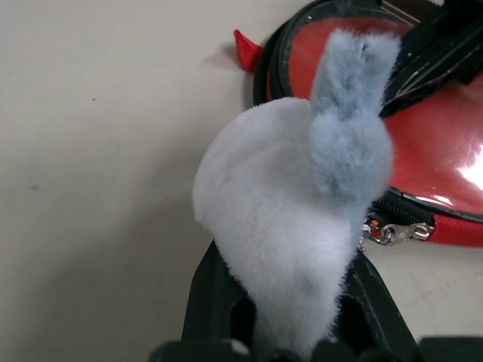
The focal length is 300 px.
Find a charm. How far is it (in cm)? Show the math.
Pixel: (287, 227)
Edges: (248, 293), (348, 31)
Apparent size = √((348 − 248)² + (293 − 31)²) = 280 px
Real size ≈ 5.4 cm
Depth = focal length × real size ÷ apparent size = 300 × 5.4 ÷ 280 = 5.8 cm
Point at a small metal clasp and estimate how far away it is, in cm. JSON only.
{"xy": [389, 233], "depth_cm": 12.1}
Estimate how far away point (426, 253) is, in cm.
12.7
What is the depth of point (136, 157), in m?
0.131
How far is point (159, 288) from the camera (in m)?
0.106
